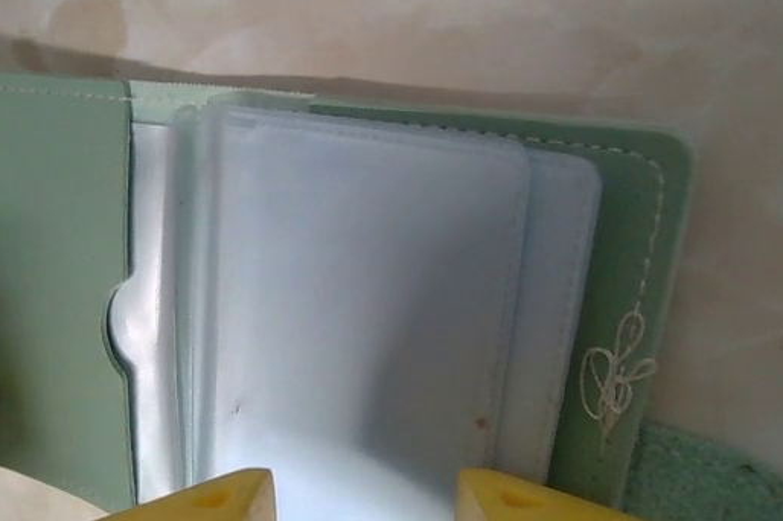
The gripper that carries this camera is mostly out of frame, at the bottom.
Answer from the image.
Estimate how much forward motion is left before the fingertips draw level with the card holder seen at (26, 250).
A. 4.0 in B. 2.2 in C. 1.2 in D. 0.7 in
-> B
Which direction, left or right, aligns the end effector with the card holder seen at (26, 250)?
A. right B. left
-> B
